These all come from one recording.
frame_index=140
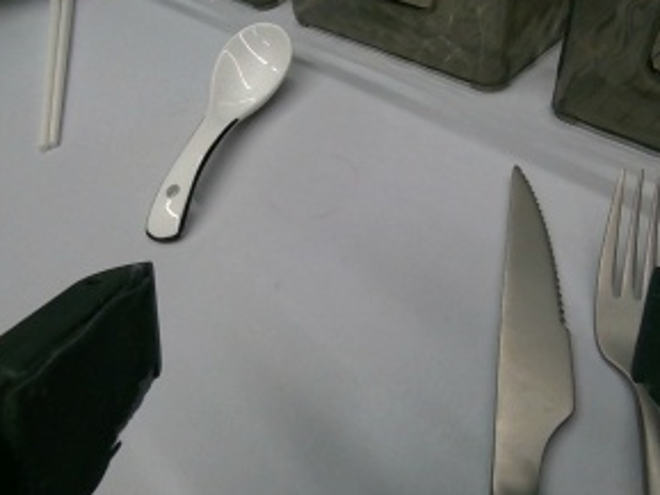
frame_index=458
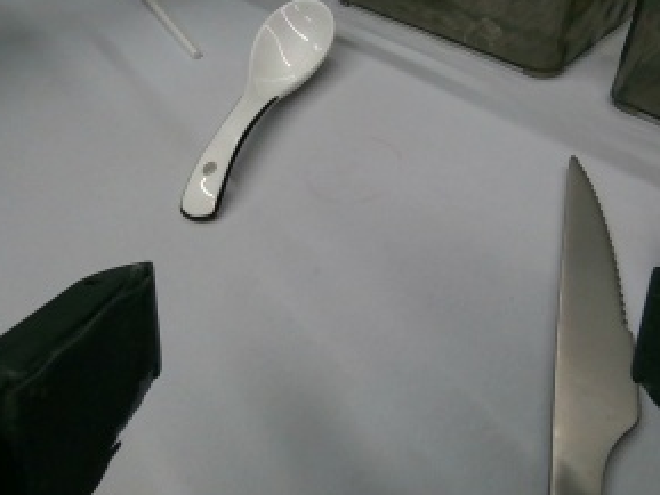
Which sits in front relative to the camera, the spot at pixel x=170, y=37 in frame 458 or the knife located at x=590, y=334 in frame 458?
The knife located at x=590, y=334 in frame 458 is the nearer one.
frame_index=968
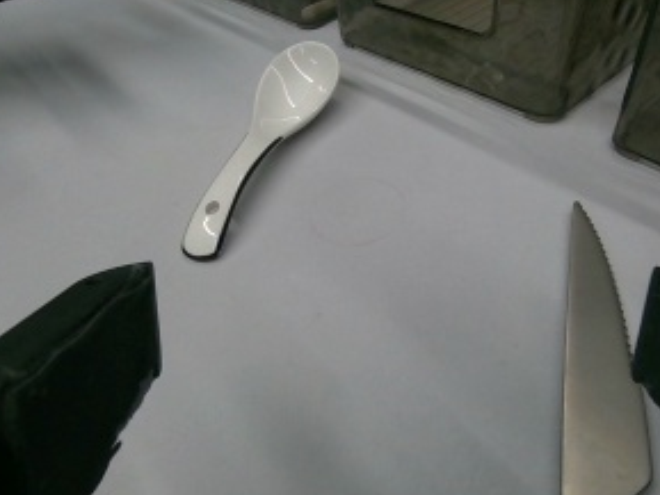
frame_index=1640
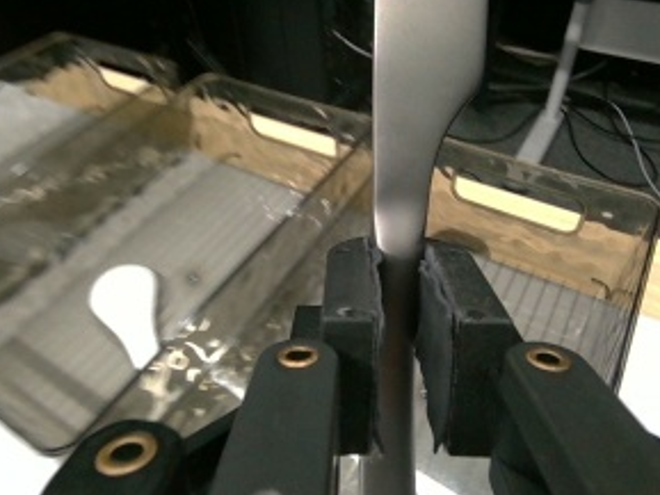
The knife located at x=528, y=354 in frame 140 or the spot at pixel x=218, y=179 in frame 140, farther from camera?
The spot at pixel x=218, y=179 in frame 140.
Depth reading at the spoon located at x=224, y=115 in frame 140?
Around 24.0cm.
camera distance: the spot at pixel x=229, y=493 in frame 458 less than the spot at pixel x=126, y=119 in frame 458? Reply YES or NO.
YES.
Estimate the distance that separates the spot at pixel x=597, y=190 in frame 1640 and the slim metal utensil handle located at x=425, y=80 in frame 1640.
Looks like 24.1cm.
